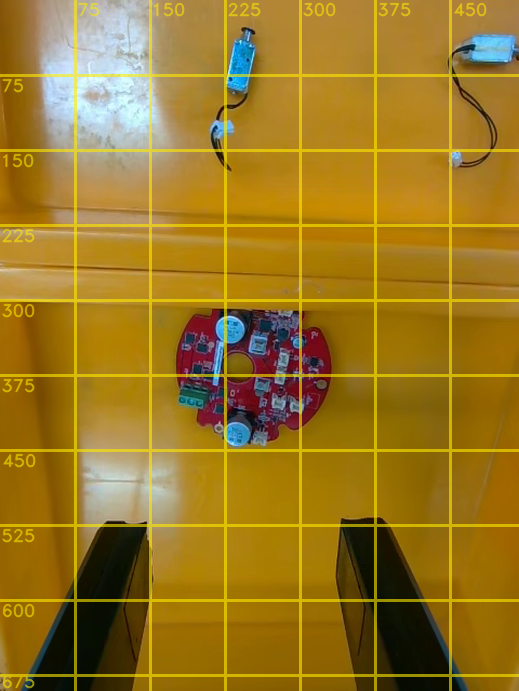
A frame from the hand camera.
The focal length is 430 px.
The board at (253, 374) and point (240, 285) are 8.3 cm apart.
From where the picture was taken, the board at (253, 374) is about 24.8 cm away.
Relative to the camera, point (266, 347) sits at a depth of 24.2 cm.
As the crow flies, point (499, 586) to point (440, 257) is 24.9 cm.
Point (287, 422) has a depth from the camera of 25.5 cm.
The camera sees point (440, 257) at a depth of 17.8 cm.
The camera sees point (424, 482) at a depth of 29.2 cm.
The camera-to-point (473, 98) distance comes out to 21.6 cm.
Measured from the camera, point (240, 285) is 17.8 cm away.
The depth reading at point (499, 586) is 28.7 cm.
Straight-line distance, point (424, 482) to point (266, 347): 15.4 cm.
